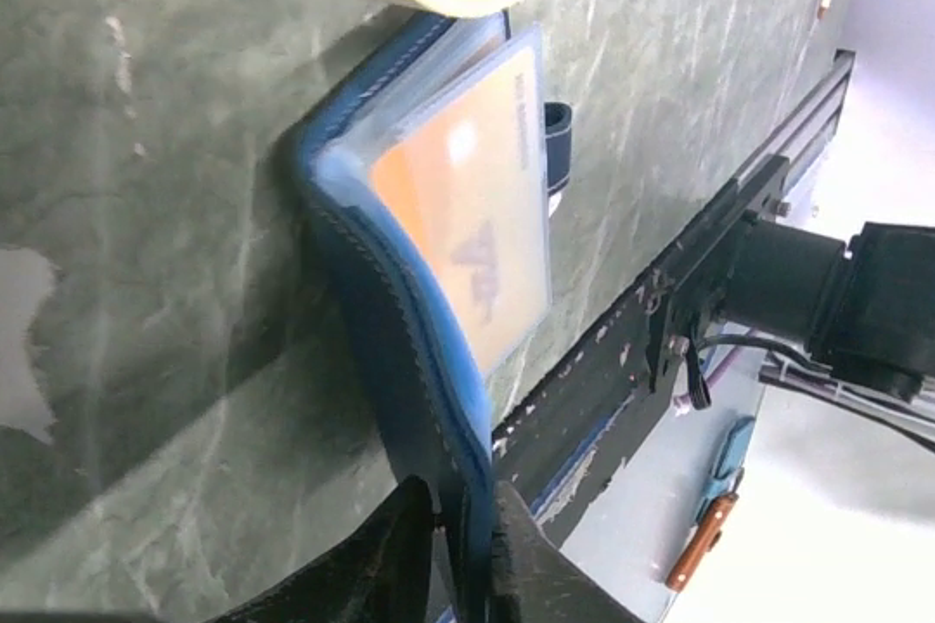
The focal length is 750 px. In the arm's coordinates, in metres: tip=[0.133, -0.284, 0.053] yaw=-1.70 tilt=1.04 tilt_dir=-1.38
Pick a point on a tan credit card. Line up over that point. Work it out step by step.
Tan credit card: pixel (457, 182)
Spot straight below the gripper: (277, 411)
Gap right in the image ≈ 0.049 m
Gap up in the image ≈ 0.043 m
Image right, in the arm's axes = (cos(yaw), sin(yaw)) = (cos(-1.70), sin(-1.70)) = (-0.129, -0.992)
Image up, in the arm's axes = (-sin(yaw), cos(yaw)) = (0.992, -0.129)
Move = gap right × image right + gap up × image up = 0.049 × (-0.129, -0.992) + 0.043 × (0.992, -0.129) = (0.036, -0.054) m
Target = tip + move = (0.133, -0.284) + (0.036, -0.054) = (0.169, -0.338) m
Length of the move = √(0.036² + (-0.054)²) = 0.065 m
Already lined up (within 0.02 m)? 0.065 ≥ 0.02, so no
